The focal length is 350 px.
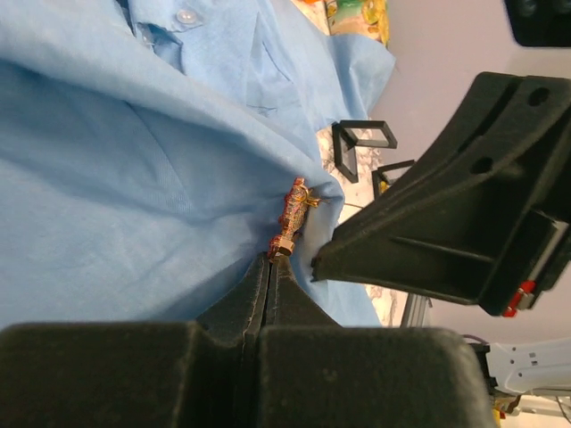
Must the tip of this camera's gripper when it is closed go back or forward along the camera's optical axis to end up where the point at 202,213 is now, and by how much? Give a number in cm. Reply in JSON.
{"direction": "forward", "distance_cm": 3.6}

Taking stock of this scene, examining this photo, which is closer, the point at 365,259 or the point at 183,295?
the point at 365,259

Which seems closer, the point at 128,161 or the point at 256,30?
the point at 128,161

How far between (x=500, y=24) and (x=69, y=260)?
2.622 ft

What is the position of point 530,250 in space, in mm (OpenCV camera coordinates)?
(101, 13, 144)

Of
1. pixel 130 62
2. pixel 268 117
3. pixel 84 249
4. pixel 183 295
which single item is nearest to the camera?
pixel 130 62

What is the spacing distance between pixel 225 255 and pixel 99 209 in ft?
0.209

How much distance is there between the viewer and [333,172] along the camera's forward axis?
0.481 metres

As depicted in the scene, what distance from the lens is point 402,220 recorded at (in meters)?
0.147

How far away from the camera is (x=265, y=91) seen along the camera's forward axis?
33.8 centimetres

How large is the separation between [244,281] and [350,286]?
34.4 cm

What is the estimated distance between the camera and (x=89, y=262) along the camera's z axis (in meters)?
0.156

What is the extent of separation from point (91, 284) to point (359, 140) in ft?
1.544

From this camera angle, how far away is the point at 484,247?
0.157 metres

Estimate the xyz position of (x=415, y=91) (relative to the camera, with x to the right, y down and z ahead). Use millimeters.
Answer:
(270, -269, 736)

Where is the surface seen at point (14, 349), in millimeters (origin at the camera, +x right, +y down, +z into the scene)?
(-26, 12, 32)

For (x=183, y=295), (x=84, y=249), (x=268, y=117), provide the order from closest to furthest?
(x=84, y=249)
(x=183, y=295)
(x=268, y=117)

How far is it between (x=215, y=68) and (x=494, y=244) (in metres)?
0.215

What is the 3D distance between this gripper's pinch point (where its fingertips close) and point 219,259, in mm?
44

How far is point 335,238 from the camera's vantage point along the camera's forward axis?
151 millimetres

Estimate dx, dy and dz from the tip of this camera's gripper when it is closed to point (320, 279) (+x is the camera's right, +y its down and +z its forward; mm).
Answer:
(21, 8, 3)

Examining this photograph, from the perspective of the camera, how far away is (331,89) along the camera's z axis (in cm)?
51.0

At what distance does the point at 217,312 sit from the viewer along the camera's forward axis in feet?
0.280

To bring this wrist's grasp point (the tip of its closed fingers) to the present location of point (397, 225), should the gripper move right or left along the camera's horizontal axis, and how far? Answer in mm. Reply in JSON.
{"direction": "right", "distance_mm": 53}

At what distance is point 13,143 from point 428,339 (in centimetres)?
16.6

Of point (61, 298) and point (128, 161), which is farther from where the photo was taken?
point (128, 161)

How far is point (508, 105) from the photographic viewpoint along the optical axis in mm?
143
